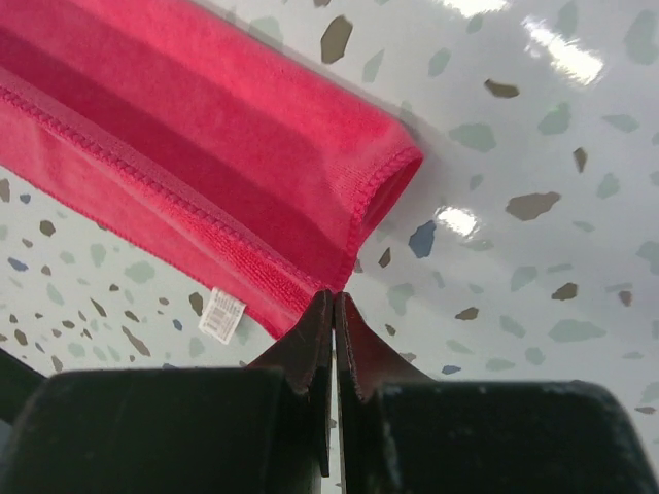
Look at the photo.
Camera-wise, the spot at (418,338) or the spot at (313,152), which is closer?

The spot at (313,152).

Based on this photo, what's the distance between the spot at (373,356) and the spot at (584,277)?

Approx. 15.3 cm.

From this vantage point, how far off is the spot at (584,277)?

Approx. 19.3 cm.

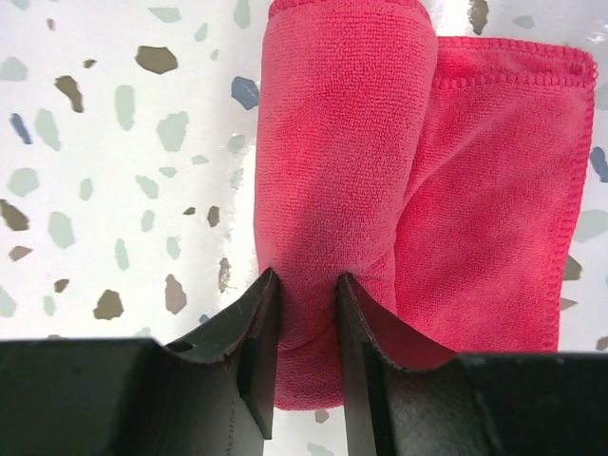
Camera-wise, the spot at (553,316) or the spot at (287,137), which is closer?

The spot at (287,137).

Based on this photo, what's the distance between the spot at (8,227) and the spot at (591,436)?

Approx. 25.0 cm.

From this vantage point, how far off is the spot at (477,81)?

Approx. 15.3 cm.

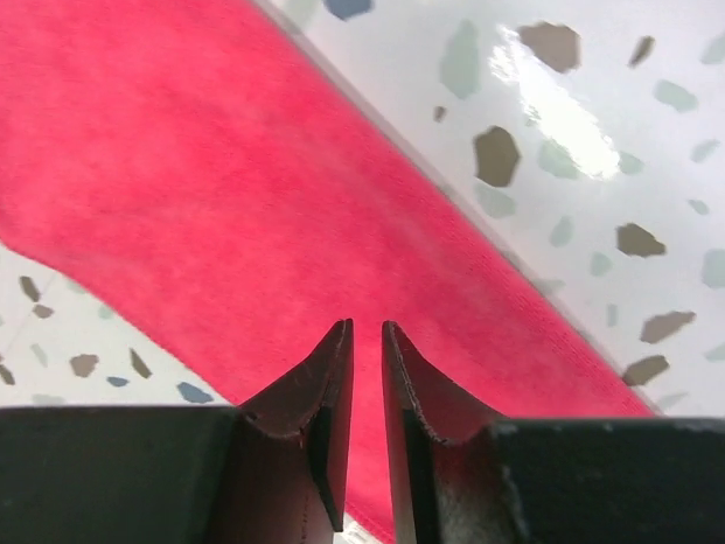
Camera-wise, the spot at (543,109) or the spot at (26,392), which is closer?

The spot at (543,109).

Based on this photo, what's the distance between the spot at (455,178) and the spot at (543,109)?

Approx. 3.6 cm.

From this vantage point, how far off is the spot at (377,496)?

Approx. 23.5 cm.

